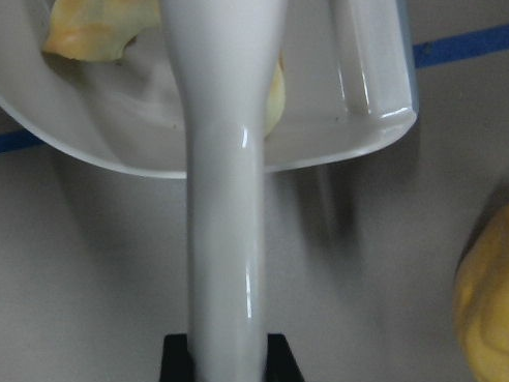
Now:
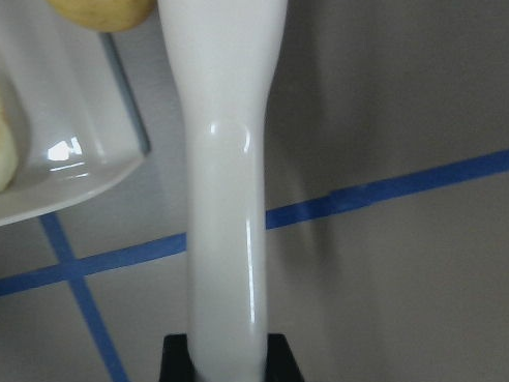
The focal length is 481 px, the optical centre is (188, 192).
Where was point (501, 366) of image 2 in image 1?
out of view
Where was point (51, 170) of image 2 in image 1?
out of view
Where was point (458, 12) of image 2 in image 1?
out of view
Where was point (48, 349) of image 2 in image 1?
out of view
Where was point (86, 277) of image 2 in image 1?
out of view
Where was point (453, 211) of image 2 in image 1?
out of view
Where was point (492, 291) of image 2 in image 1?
out of view
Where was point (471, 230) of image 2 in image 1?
out of view
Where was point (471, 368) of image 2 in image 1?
out of view
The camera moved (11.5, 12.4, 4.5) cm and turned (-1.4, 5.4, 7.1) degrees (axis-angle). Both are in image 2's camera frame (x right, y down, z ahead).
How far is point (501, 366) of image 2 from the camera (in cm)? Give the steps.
In image 1: out of view, so can't triangulate
Depth: about 24.3 cm
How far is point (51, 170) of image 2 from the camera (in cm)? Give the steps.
In image 1: out of view, so can't triangulate
Depth: about 23.0 cm
